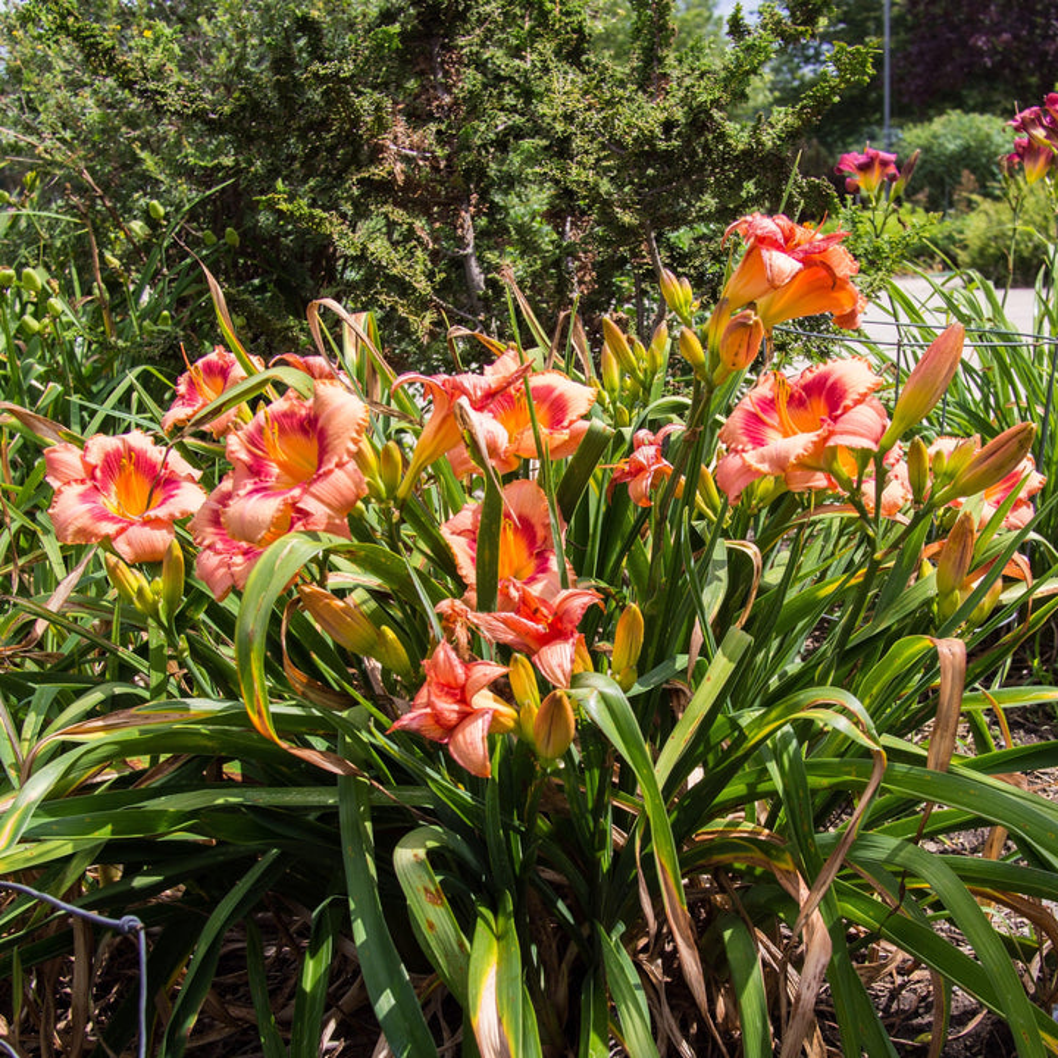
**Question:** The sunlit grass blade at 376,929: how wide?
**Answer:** I'd estimate 26 mm.

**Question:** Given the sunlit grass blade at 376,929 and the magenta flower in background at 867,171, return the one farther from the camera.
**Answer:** That's the magenta flower in background.

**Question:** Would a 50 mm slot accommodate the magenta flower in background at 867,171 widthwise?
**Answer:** no

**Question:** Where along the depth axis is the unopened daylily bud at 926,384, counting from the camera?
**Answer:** I'd say 1087 mm.

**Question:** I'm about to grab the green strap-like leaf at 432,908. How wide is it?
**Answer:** 27 mm wide.

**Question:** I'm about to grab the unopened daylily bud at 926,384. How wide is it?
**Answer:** Somewhere near 28 mm.

